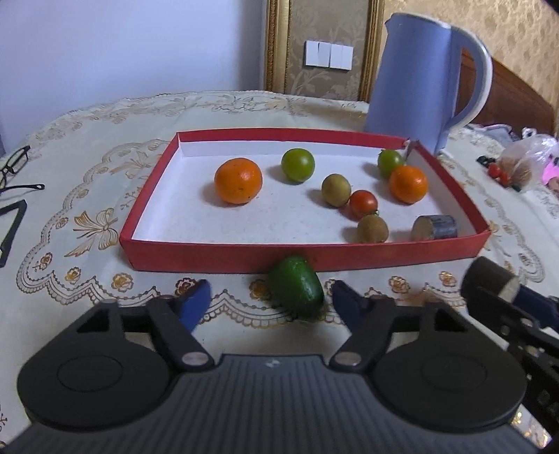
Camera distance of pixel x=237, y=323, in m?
Approximately 0.153 metres.
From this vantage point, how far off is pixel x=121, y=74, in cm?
I'd estimate 70.2 centimetres.
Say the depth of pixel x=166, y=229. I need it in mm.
211 millimetres.
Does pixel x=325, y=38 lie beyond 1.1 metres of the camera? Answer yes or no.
No
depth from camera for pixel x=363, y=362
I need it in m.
It's 0.057 metres away.
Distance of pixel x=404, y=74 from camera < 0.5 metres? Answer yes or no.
Yes
